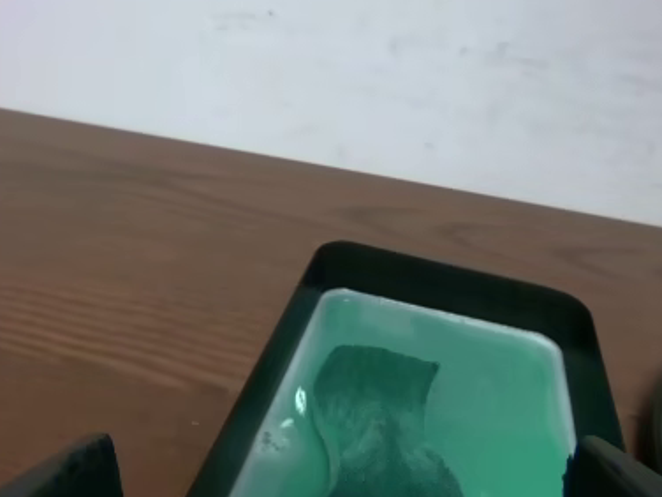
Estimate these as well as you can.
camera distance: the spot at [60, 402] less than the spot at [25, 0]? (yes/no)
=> Yes.
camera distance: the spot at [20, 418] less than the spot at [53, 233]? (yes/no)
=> Yes.
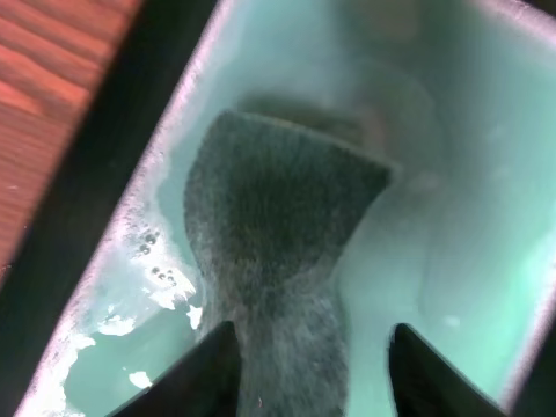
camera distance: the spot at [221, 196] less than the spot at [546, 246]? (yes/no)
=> Yes.
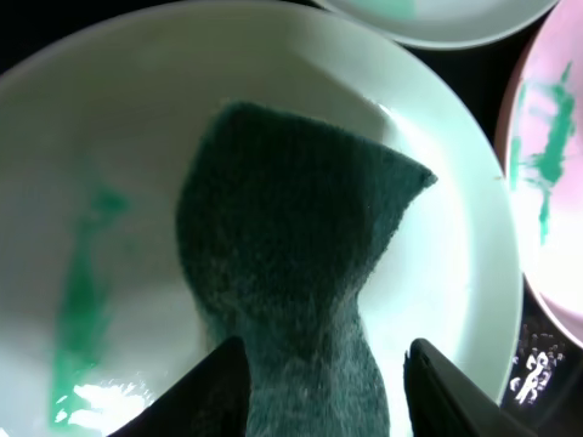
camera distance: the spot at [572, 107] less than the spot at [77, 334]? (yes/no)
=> No.
